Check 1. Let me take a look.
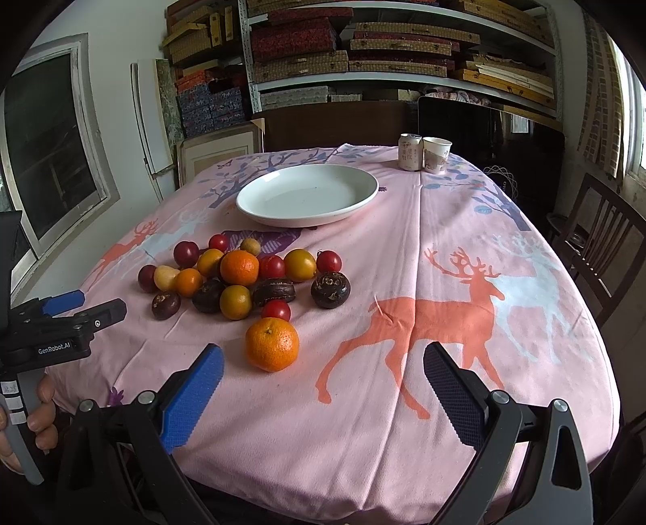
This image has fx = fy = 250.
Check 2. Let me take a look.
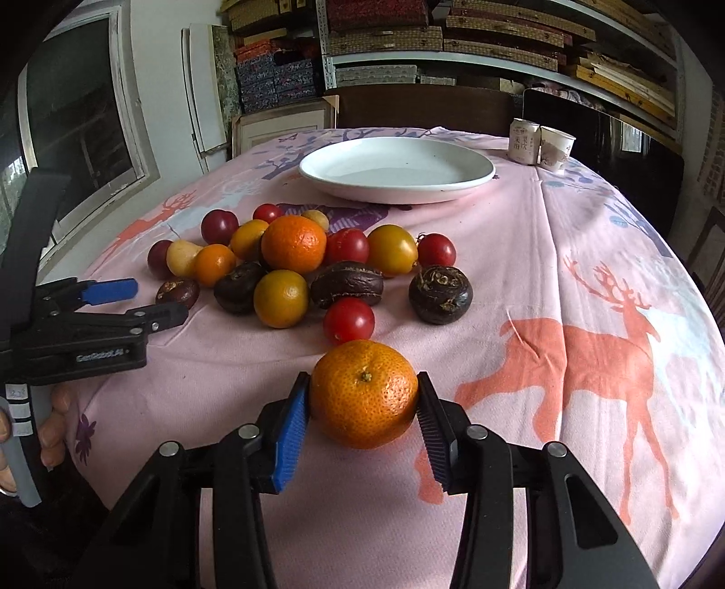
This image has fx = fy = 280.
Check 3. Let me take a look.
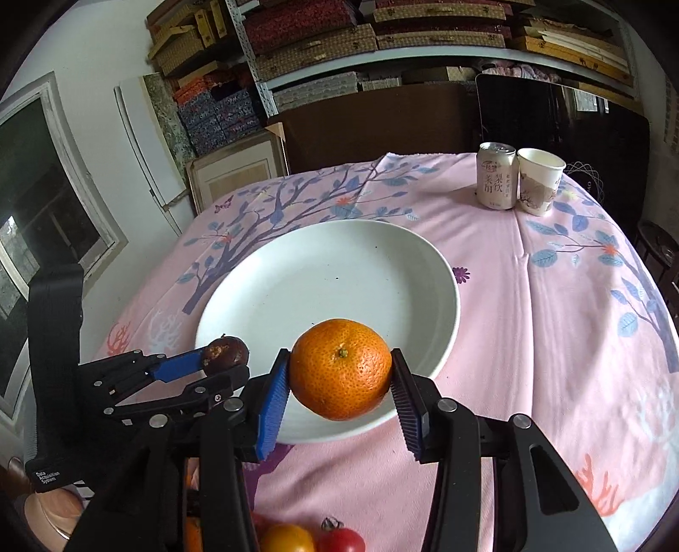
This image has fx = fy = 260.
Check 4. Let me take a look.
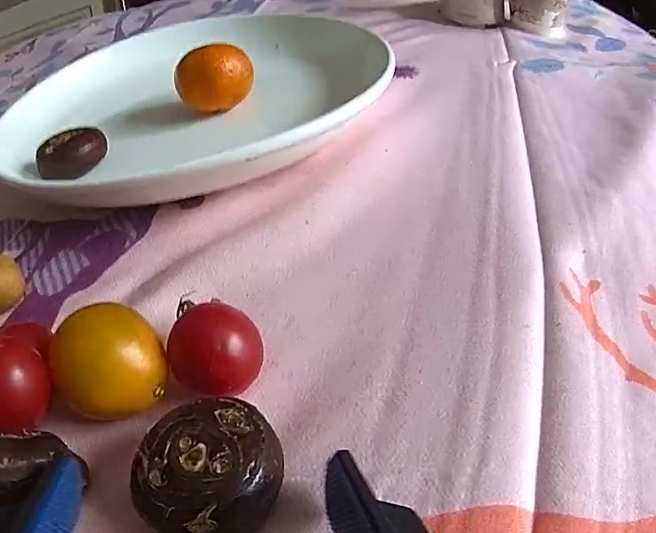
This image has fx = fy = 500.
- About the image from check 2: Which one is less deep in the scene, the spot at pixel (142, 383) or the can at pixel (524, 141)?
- the spot at pixel (142, 383)
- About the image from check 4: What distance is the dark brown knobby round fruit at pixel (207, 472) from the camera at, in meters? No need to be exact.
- 0.11 meters
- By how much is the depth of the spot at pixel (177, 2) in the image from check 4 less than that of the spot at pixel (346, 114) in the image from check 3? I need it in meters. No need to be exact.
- 0.35 meters
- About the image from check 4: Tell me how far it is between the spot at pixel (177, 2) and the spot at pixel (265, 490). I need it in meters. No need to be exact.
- 0.64 meters
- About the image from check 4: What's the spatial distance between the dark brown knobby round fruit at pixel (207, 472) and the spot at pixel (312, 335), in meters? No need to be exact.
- 0.07 meters
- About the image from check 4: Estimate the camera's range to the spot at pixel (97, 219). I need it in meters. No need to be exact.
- 0.23 meters
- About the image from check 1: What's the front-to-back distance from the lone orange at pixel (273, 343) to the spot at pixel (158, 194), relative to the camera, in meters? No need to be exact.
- 1.12 meters
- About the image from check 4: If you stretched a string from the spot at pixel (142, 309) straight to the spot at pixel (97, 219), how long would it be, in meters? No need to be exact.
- 0.08 meters
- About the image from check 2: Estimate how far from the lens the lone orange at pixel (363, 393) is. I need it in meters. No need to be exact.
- 0.09 meters
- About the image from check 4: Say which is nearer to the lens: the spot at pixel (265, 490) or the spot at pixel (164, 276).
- the spot at pixel (265, 490)
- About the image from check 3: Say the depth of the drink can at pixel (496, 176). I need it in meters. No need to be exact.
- 0.28 meters
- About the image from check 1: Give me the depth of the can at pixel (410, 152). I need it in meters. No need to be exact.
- 0.52 meters
